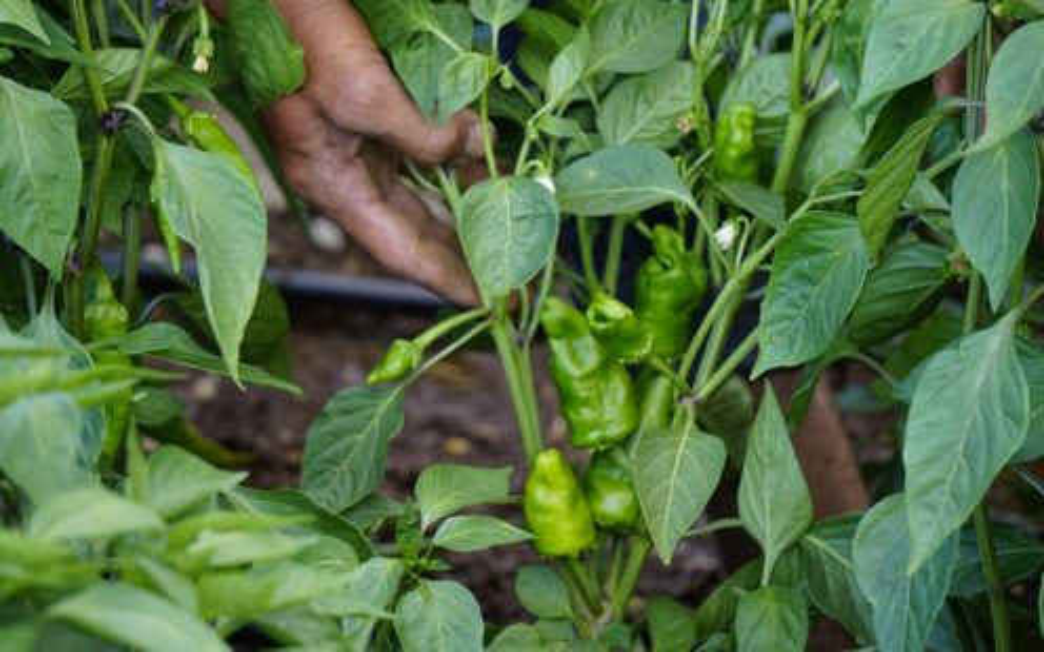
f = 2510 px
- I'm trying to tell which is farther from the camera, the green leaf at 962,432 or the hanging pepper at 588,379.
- the hanging pepper
